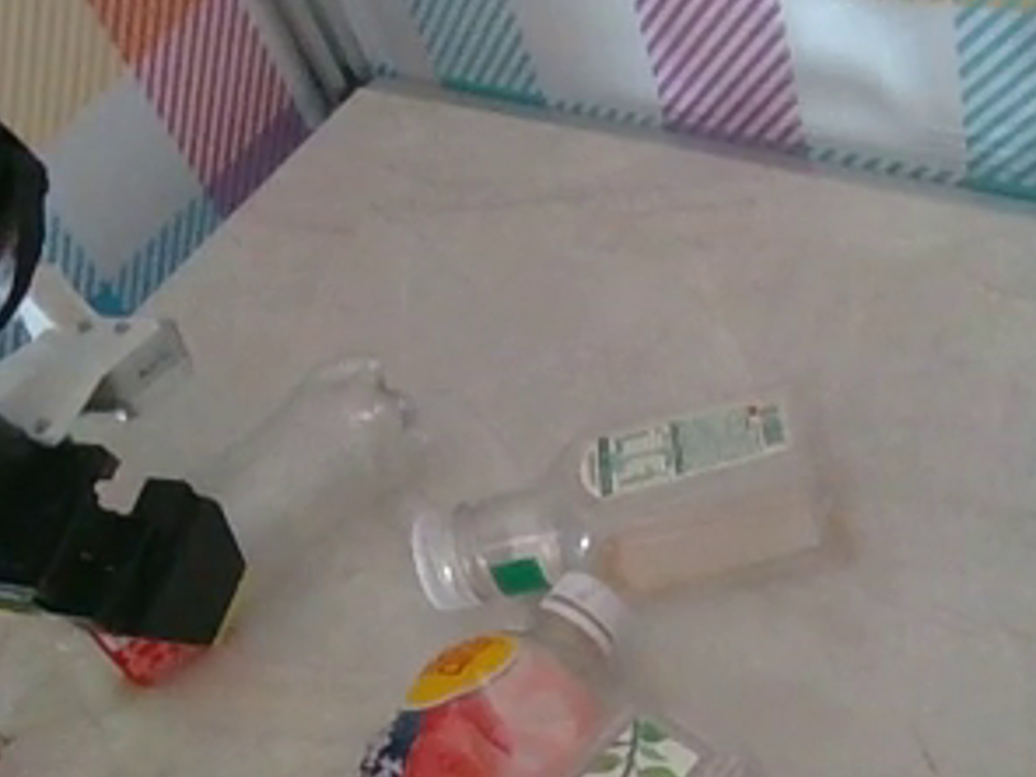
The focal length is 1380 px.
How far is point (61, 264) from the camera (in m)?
0.791
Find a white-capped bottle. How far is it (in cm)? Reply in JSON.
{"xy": [656, 505], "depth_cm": 50.0}
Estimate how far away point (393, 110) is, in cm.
80.8
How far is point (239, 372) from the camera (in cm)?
70.1
